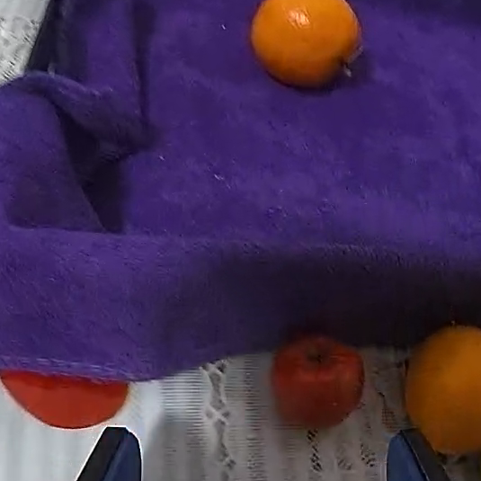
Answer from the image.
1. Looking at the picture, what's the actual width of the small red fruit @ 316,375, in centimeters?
2.3 centimeters
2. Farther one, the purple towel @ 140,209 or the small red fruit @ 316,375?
The purple towel
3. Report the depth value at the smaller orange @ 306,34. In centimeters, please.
18.6 centimeters
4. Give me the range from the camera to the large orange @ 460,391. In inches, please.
5.3 inches
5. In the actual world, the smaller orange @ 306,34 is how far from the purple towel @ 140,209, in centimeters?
9.0 centimeters
